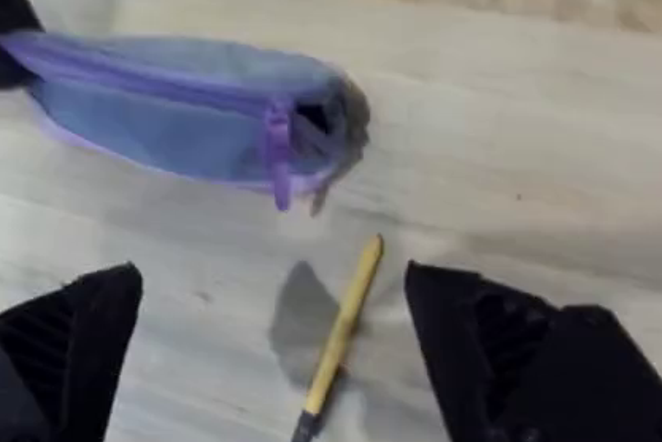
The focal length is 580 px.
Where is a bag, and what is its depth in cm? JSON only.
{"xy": [218, 112], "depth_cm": 29.2}
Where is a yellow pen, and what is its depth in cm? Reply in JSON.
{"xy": [334, 352], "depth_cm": 34.9}
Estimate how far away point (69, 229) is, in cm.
41.3
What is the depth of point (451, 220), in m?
0.342
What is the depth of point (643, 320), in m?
0.311
